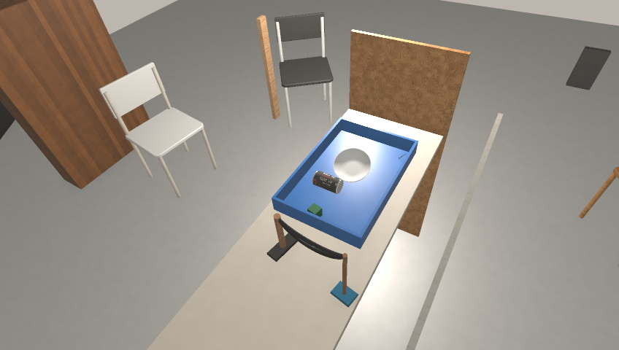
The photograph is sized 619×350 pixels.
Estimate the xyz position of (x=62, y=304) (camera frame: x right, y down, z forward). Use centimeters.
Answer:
(-154.5, 81.0, 224.3)

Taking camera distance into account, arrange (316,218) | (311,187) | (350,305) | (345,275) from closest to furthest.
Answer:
(345,275) → (350,305) → (316,218) → (311,187)

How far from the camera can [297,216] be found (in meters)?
1.44

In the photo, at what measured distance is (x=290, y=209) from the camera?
1.44 metres

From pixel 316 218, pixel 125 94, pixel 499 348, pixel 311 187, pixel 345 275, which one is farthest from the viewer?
pixel 125 94

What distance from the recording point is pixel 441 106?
5.543ft

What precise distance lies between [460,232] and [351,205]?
4.231ft

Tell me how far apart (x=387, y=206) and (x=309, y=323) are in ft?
1.88

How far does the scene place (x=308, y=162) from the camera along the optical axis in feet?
5.32

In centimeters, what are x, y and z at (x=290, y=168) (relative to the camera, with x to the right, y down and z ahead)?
(-15.9, -5.7, 295.6)

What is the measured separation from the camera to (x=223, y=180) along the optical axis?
290.4 cm

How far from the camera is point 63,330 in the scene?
2127mm

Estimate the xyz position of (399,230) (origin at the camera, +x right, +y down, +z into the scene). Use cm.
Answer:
(62.1, 38.0, 247.2)

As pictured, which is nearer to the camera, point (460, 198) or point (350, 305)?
point (350, 305)

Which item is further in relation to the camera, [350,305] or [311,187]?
[311,187]

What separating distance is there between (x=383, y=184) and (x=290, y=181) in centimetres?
40.7

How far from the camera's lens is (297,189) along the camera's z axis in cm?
157.2

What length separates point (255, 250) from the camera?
1375 mm

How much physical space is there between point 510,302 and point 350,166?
136.0 cm

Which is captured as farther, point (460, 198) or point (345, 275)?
point (460, 198)

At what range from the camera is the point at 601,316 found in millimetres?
1998

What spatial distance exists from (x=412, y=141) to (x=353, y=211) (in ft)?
1.49

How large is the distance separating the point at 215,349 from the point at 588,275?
7.336ft
